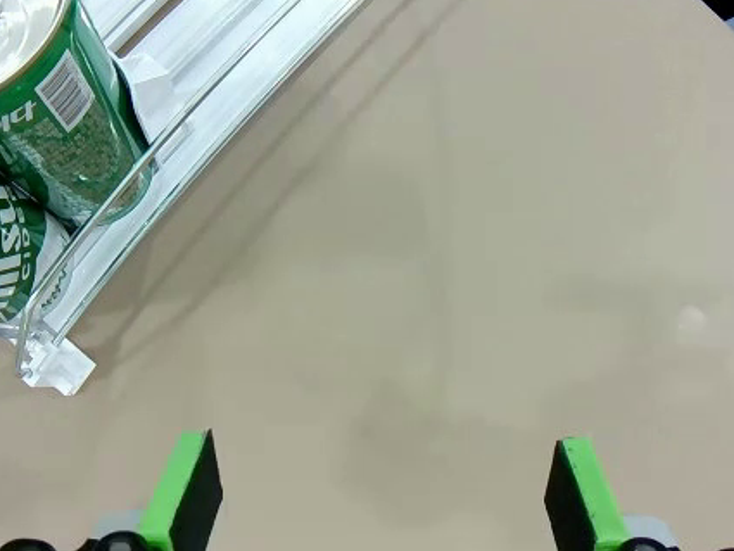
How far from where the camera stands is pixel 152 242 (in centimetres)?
25.9

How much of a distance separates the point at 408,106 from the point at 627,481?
0.208 metres

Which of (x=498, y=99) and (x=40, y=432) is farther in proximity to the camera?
(x=498, y=99)

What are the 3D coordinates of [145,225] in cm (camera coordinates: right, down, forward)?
(-9.5, -2.1, 25.5)

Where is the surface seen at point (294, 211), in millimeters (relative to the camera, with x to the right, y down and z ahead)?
(-32, -28, 270)

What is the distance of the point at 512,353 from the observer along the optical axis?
0.274 metres

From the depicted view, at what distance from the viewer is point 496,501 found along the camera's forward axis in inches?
10.36

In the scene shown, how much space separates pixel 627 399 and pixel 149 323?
22.3 centimetres

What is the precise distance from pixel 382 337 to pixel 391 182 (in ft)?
0.228

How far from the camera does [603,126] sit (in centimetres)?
29.9

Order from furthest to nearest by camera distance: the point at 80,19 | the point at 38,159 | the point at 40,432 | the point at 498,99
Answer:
the point at 498,99
the point at 40,432
the point at 38,159
the point at 80,19

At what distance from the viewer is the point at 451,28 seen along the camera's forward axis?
0.295m

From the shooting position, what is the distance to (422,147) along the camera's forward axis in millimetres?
283

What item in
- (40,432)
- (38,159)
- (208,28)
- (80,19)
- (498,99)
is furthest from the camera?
(498,99)

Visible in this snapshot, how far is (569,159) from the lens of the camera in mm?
293

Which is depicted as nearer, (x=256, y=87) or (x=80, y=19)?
(x=80, y=19)

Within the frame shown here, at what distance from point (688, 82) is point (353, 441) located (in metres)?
0.268

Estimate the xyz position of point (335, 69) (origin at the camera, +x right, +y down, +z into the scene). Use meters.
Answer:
(-0.015, -0.096, 0.282)

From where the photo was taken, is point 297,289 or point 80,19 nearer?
point 80,19

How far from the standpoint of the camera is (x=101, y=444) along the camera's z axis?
244 millimetres

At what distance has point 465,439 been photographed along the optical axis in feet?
0.871

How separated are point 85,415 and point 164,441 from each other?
0.121ft

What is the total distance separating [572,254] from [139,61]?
0.708 feet
